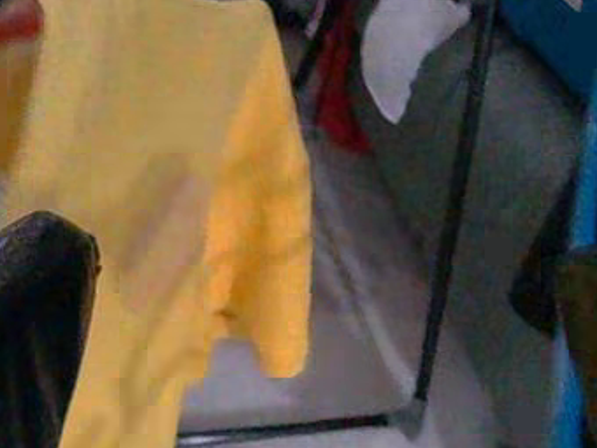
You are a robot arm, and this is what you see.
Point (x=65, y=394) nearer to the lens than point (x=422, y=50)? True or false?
true
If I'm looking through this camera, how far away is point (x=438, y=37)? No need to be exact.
93 centimeters
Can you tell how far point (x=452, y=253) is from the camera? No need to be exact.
84 centimeters
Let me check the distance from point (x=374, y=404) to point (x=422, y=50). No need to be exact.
47 centimeters
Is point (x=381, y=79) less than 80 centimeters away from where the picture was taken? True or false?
false
